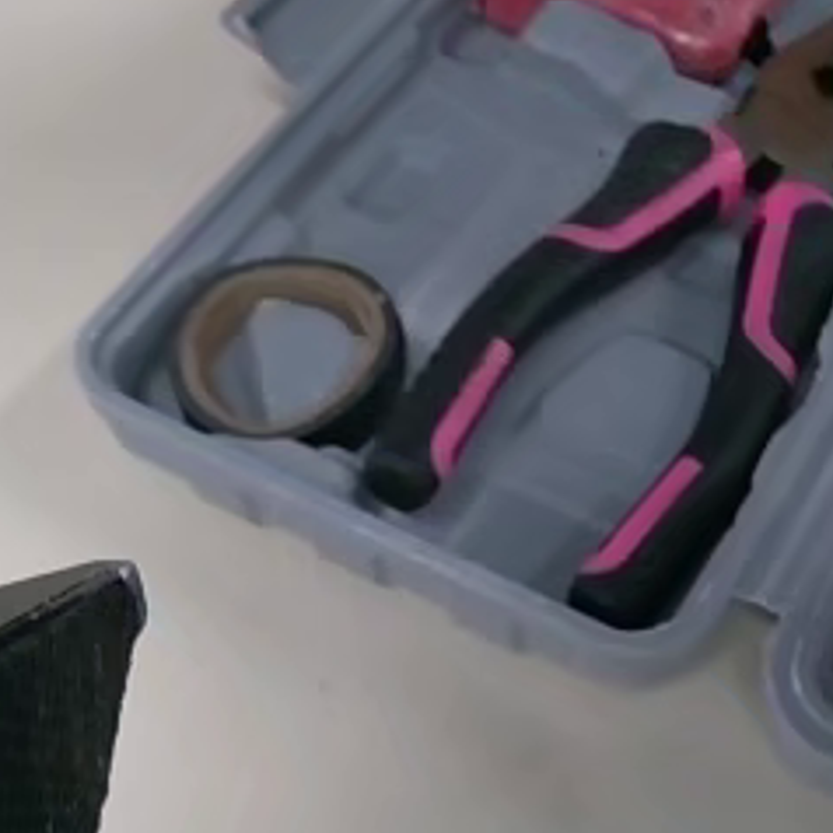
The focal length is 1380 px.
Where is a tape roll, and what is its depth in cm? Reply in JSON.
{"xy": [320, 285], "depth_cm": 25.9}
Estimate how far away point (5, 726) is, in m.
0.076
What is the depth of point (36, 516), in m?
0.240
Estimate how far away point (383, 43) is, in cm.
29.1
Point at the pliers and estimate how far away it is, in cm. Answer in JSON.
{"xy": [817, 103], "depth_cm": 28.1}
